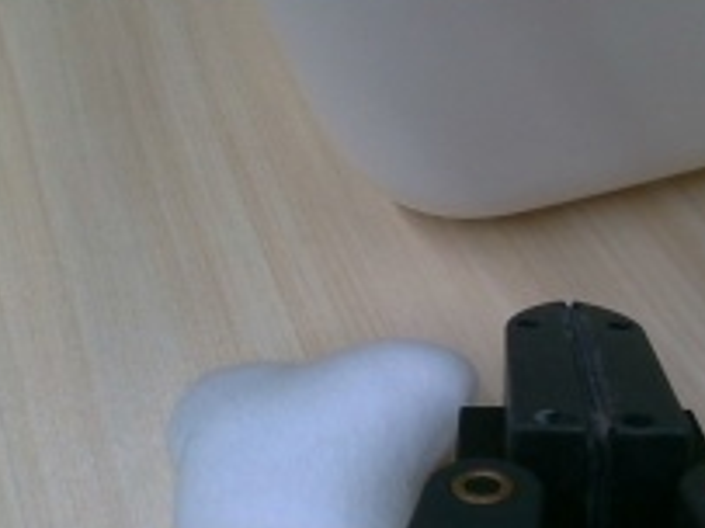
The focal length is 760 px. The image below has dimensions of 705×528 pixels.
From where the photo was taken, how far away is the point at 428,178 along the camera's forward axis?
141 mm

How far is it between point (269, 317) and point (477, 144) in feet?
0.190

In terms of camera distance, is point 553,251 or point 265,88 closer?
point 553,251

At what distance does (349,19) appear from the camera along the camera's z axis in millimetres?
112

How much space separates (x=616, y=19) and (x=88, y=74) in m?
0.153

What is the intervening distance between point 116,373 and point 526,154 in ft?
0.304

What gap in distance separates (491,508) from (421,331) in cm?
8.4

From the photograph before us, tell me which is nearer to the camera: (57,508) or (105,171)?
(57,508)

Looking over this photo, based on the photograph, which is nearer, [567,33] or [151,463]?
[567,33]

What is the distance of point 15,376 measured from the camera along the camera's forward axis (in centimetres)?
16.8

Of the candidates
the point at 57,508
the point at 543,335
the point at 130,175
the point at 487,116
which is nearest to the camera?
the point at 543,335

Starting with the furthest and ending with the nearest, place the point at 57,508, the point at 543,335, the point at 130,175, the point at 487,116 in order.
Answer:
the point at 130,175 > the point at 57,508 > the point at 487,116 > the point at 543,335

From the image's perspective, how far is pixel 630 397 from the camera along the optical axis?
7.6cm

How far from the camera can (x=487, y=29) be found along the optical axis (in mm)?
109

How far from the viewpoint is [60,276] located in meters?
0.180

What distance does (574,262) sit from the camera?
5.81 inches

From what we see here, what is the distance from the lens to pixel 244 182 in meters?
0.182

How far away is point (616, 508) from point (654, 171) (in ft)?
0.289

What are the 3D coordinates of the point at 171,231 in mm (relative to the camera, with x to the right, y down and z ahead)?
(-39, -7, 179)

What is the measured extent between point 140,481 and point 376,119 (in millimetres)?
79

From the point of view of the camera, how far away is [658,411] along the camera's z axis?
0.237ft

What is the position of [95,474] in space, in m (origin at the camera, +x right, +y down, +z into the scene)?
(-0.047, 0.040, 0.150)

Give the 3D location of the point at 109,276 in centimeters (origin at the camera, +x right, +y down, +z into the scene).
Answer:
(-5.2, 0.3, 17.7)
